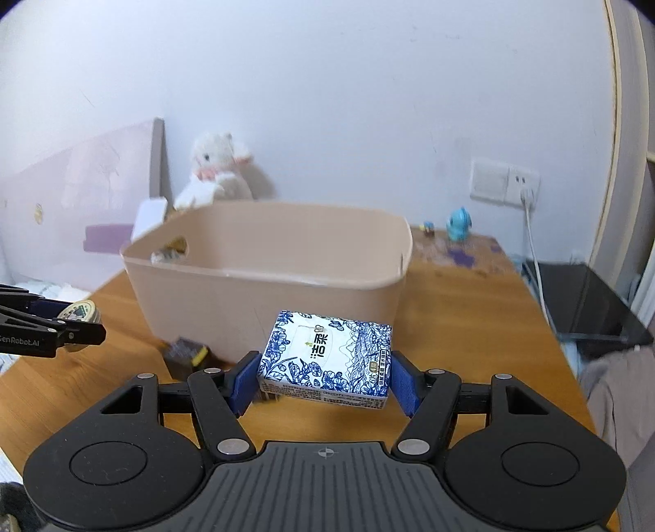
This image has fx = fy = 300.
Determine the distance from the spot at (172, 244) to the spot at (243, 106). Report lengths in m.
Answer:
Roughly 0.442 m.
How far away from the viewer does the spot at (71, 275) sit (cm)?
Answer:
Roughly 87.5 cm.
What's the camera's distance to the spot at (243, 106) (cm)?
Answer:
Roughly 61.4 cm.
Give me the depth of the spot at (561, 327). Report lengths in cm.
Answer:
Roughly 40.5 cm.
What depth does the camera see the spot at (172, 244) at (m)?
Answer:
Roughly 0.374 m.
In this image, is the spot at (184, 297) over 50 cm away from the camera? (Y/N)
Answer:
N.
